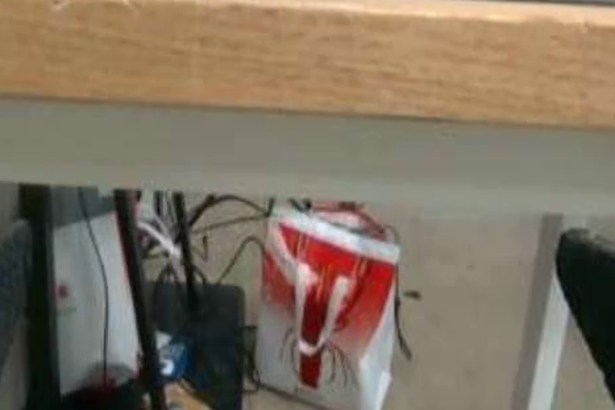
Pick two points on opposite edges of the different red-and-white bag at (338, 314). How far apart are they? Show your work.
Actual size ≈ 29.4 cm
Edge pixels: (260, 307), (394, 319)
Size in the image = √((394 − 260)² + (319 − 307)²) = 135 px
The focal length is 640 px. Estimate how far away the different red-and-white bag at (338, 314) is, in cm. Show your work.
Distance from the camera = focal length × actual size ÷ size in the image = 640 × 29.4 ÷ 135 = 139.4 cm
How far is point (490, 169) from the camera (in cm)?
18.8
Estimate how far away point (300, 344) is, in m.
1.394
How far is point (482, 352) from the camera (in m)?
1.687
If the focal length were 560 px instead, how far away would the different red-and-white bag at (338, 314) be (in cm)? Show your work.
Distance from the camera = focal length × actual size ÷ size in the image = 560 × 29.4 ÷ 135 = 122.0 cm
